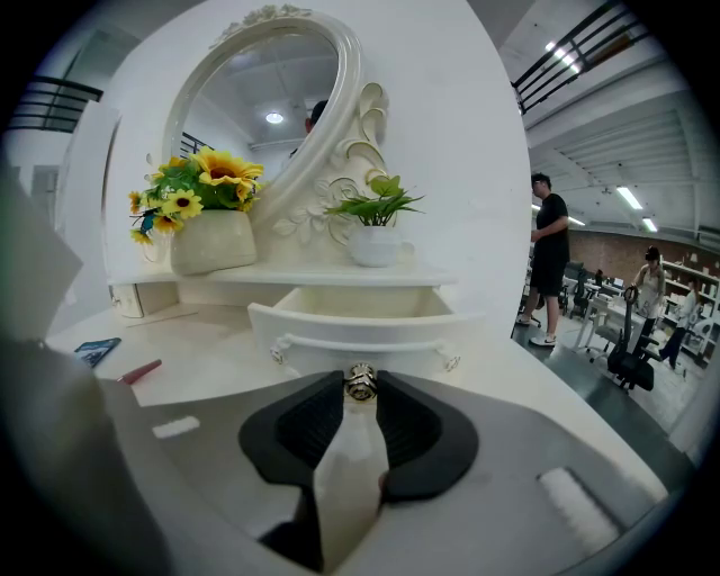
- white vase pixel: 215,241
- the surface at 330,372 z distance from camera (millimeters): 100
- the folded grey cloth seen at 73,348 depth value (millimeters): no folded grey cloth in view
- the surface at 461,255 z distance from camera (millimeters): 293
